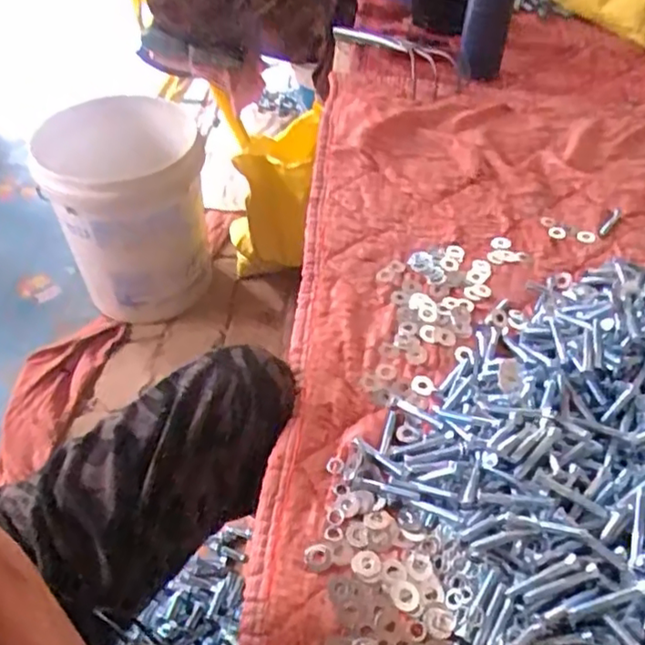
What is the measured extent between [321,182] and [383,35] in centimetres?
27.1

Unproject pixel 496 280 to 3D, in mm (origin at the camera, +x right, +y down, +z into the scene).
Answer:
(192, -47, 704)

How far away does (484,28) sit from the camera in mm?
894

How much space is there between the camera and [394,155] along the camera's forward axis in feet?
2.68

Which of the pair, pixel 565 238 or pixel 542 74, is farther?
pixel 542 74

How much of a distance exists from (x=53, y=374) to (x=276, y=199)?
487 mm

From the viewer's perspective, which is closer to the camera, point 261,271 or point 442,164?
point 442,164

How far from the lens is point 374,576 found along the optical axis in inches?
19.16

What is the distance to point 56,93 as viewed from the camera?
1.42 metres

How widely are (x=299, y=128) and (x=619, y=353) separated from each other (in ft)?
2.26

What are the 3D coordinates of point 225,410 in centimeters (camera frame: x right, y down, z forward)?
(-8.3, 7.6, 54.6)

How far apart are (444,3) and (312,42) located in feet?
0.92

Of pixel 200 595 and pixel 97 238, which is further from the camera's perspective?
pixel 97 238

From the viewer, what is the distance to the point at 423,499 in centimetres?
51.7

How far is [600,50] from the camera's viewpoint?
3.209 ft

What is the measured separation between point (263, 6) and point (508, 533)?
988 millimetres

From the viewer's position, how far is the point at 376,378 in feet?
2.02

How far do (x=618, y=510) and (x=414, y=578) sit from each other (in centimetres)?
16.3

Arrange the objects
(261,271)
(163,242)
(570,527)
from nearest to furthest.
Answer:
(570,527) < (163,242) < (261,271)

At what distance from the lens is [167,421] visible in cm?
54.0

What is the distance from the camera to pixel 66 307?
3.899 ft

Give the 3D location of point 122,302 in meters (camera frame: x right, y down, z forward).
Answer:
(-0.357, -0.037, 1.136)

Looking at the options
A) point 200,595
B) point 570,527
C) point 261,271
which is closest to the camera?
point 570,527
